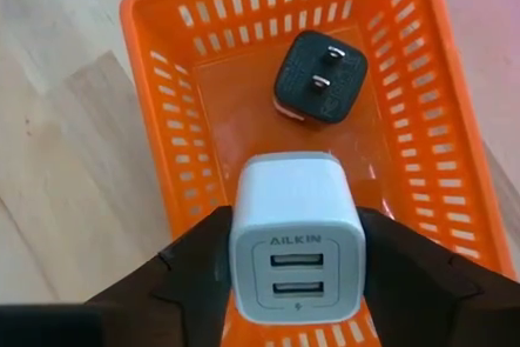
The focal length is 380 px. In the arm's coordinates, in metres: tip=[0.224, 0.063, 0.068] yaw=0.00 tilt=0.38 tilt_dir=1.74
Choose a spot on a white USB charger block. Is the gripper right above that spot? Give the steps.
White USB charger block: pixel (296, 235)
Spot straight below the gripper: (301, 225)
Error right in the image ≈ -0.002 m
Error up in the image ≈ 0.001 m
Image right, in the arm's axes = (cos(yaw), sin(yaw)) = (cos(0.00), sin(0.00)) = (1.000, 0.000)
Image up, in the arm's axes = (-sin(yaw), cos(yaw)) = (0.000, 1.000)
Move = error right * image right + error up * image up = -0.002 * (1.000, 0.000) + 0.001 * (0.000, 1.000) = (-0.002, 0.001) m
Target = tip + move = (0.224, 0.063) + (-0.002, 0.001) = (0.222, 0.064) m
Distance to move = sqrt((-0.002)^2 + 0.001^2) = 0.002 m
Lined up (within 0.02 m)? 0.002 < 0.02, so yes
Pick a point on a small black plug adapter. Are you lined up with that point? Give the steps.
Small black plug adapter: pixel (325, 65)
Spot straight below the gripper: (301, 225)
Error right in the image ≈ 0.010 m
Error up in the image ≈ 0.056 m
Image right, in the arm's axes = (cos(yaw), sin(yaw)) = (cos(0.00), sin(0.00)) = (1.000, 0.000)
Image up, in the arm's axes = (-sin(yaw), cos(yaw)) = (0.000, 1.000)
Move = error right * image right + error up * image up = 0.010 * (1.000, 0.000) + 0.056 * (0.000, 1.000) = (0.010, 0.056) m
Target = tip + move = (0.224, 0.063) + (0.010, 0.056) = (0.234, 0.119) m
Distance to move = sqrt(0.010^2 + 0.056^2) = 0.057 m
Lined up (within 0.02 m)? 0.057 >= 0.02, so no
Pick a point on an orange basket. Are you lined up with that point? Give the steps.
Orange basket: pixel (215, 21)
Spot straight below the gripper: (301, 225)
Error right in the image ≈ -0.034 m
Error up in the image ≈ 0.076 m
Image right, in the arm's axes = (cos(yaw), sin(yaw)) = (cos(0.00), sin(0.00)) = (1.000, 0.000)
Image up, in the arm's axes = (-sin(yaw), cos(yaw)) = (0.000, 1.000)
Move = error right * image right + error up * image up = -0.034 * (1.000, 0.000) + 0.076 * (0.000, 1.000) = (-0.034, 0.076) m
Target = tip + move = (0.224, 0.063) + (-0.034, 0.076) = (0.190, 0.139) m
Distance to move = sqrt((-0.034)^2 + 0.076^2) = 0.083 m
Lined up (within 0.02 m)? 0.083 >= 0.02, so no
